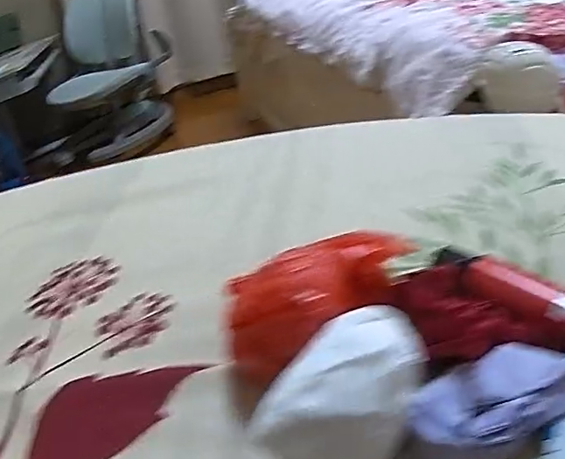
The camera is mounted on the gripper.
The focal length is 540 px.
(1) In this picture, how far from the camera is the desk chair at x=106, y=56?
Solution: 2.340 m
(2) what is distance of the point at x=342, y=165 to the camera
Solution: 0.346 m
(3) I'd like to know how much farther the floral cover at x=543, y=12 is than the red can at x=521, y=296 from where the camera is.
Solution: 0.496 m
